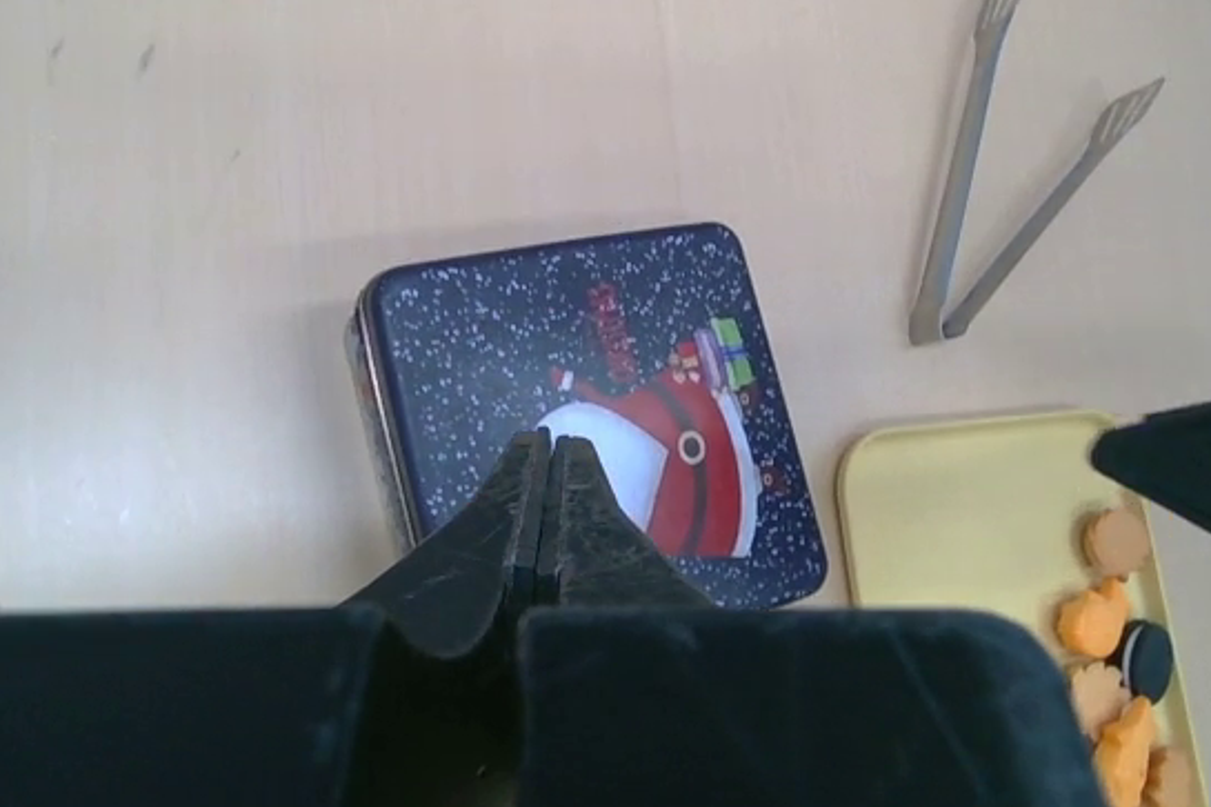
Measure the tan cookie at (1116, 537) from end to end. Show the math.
Physical size ≈ 3.8 cm
Endpoints: (1116, 510), (1116, 576)
Size in pixels = 576 − 510 = 66 px
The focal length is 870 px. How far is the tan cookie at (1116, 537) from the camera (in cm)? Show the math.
Distance = focal length × physical size ÷ size in pixels = 870 × 3.8 ÷ 66 = 50.1 cm
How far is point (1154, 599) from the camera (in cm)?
51.4
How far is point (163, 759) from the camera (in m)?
0.031
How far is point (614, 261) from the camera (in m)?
0.361
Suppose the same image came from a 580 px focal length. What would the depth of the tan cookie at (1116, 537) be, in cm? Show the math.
Distance = focal length × physical size ÷ size in pixels = 580 × 3.8 ÷ 66 = 33.4 cm
